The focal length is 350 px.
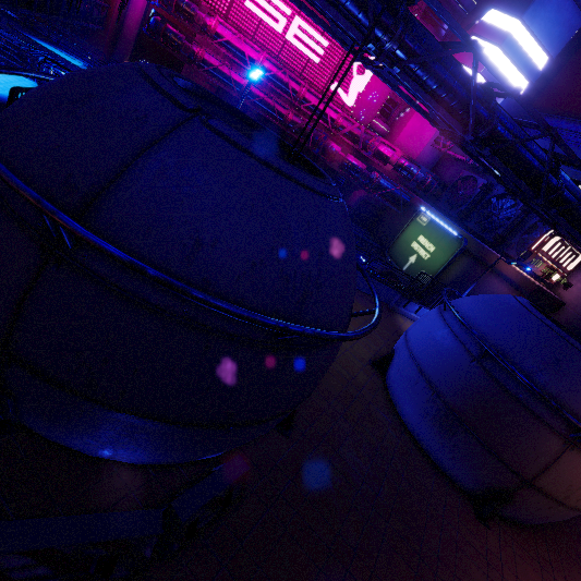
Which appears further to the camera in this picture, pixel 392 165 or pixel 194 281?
pixel 392 165

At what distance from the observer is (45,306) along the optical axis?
13.1 feet

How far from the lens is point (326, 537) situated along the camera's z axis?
21.6 ft

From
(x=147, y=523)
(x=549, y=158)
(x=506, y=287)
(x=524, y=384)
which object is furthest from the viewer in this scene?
(x=506, y=287)

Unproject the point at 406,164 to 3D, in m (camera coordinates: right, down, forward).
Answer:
(11.45, -12.47, 34.99)

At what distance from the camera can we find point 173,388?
175 inches

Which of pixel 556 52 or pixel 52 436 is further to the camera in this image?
pixel 556 52

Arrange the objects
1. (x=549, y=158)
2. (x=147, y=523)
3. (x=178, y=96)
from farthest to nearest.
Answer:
(x=549, y=158) > (x=178, y=96) > (x=147, y=523)

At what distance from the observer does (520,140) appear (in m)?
13.5

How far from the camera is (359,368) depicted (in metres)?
12.7

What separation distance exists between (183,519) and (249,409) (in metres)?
1.65

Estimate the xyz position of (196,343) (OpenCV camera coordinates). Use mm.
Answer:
(-1166, 671, 4315)

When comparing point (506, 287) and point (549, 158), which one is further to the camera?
point (506, 287)

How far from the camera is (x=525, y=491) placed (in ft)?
30.6

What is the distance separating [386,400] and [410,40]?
1175cm

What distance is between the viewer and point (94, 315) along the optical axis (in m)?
3.99

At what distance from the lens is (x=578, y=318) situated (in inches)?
877

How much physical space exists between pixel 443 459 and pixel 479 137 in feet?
37.8

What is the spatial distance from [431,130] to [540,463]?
3785 centimetres

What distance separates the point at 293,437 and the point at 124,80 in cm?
756

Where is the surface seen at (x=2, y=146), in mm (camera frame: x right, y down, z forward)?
(-3565, -1774, 4372)

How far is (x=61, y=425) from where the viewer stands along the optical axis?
185 inches

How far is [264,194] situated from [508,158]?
45.3 ft
